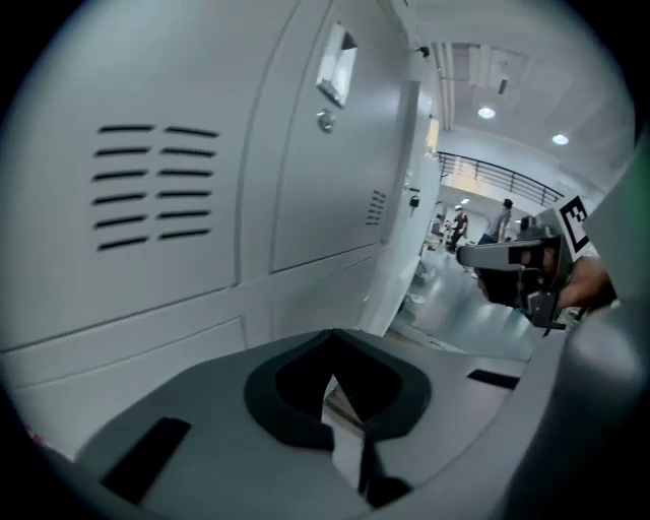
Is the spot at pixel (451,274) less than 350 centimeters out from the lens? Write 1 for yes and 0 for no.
1
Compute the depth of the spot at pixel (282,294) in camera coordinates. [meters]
That's 0.154 meters.
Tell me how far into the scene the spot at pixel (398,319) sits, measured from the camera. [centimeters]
111.3 centimeters.
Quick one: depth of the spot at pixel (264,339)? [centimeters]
The depth is 15.3 centimeters.
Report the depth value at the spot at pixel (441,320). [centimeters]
I'd estimate 114.1 centimeters.
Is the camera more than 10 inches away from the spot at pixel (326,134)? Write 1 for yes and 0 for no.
0
